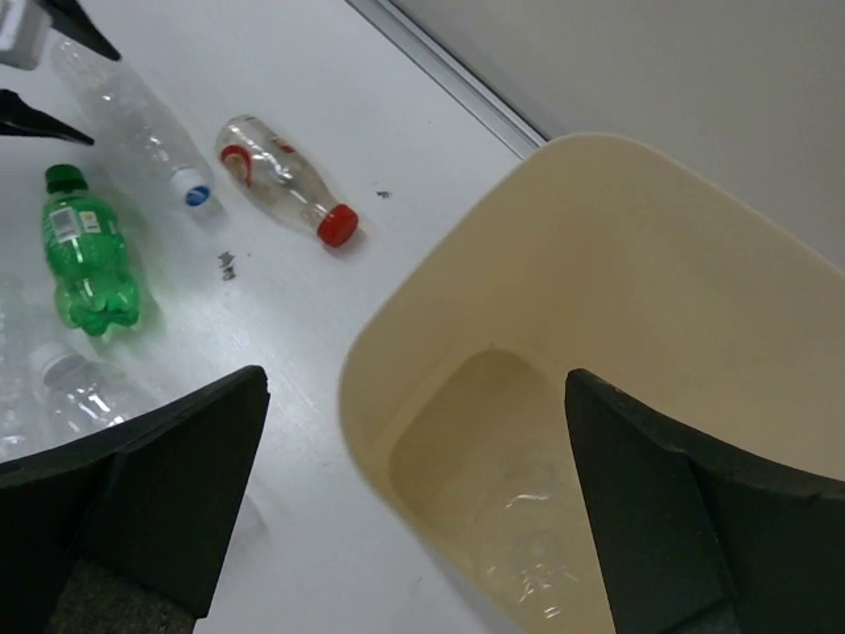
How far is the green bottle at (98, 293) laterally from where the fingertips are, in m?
left 0.266 m
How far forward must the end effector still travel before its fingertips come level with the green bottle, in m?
approximately 0.195 m
